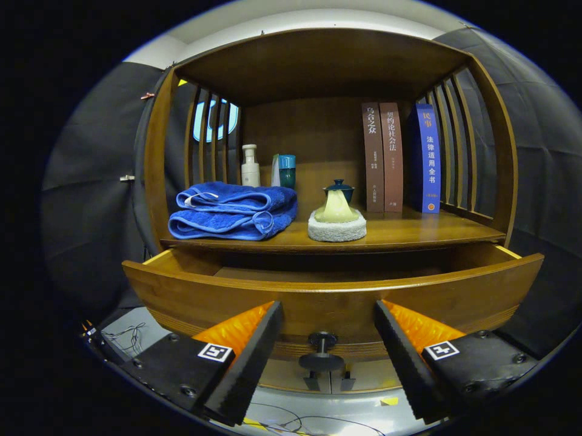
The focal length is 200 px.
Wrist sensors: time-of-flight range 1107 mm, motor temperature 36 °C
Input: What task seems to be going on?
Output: Opening or closing a drawer
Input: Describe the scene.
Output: A wooden shelf unit with slatted sides holds a folded blue towel, some bottles, a small dark lidded pot and three upright books. Below the shelf is an open wooden drawer, with two gripper fingers with orange inner pads in front of it. Dark curtains hang on both sides.
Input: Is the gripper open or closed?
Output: Open
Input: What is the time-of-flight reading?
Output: The time-of-flight range reads 1107 mm.
Input: please estimate depth for the wooden drawer at pixel (331, 293)
Report lengths in mm. No need to be exact. Just the number.
Output: 136
Input: depth of the point at pixel (250, 165)
Report lengths in mm. No need to be exact. Just the number.
Output: 444
Input: The spot at pixel (243, 234) closer than 100 mm to the lens?
Output: no
